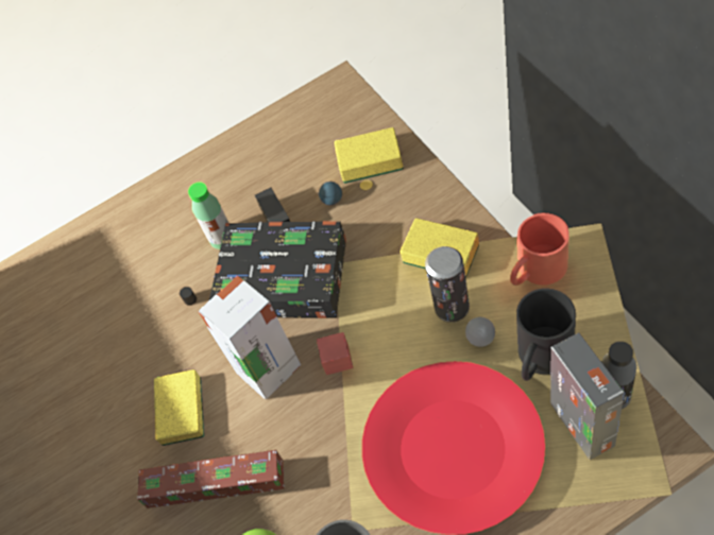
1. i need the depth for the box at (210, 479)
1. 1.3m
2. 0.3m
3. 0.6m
1.
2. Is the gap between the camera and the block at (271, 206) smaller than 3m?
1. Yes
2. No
1.
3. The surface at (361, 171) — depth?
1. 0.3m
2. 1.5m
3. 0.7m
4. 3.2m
2.
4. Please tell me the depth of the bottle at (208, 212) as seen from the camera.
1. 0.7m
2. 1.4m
2.
